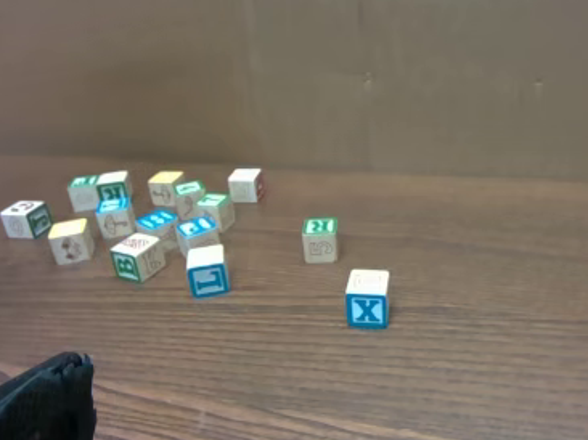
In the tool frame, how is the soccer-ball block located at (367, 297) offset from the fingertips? left by 4 mm, down by 154 mm and forward by 239 mm
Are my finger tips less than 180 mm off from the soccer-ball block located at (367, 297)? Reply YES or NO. NO
